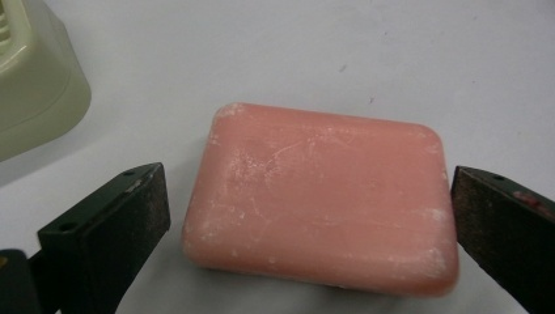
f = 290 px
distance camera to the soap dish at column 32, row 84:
0.10 m.
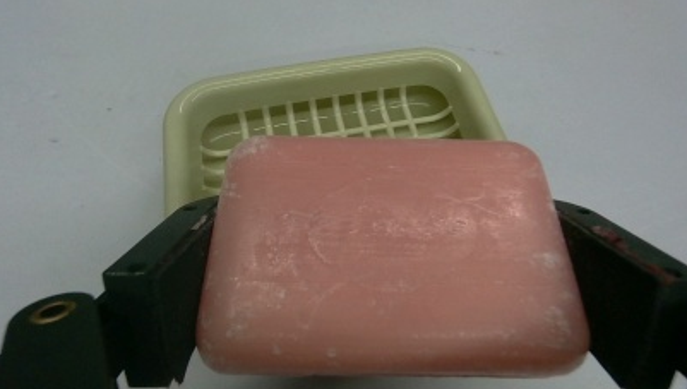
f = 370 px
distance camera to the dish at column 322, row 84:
0.15 m.
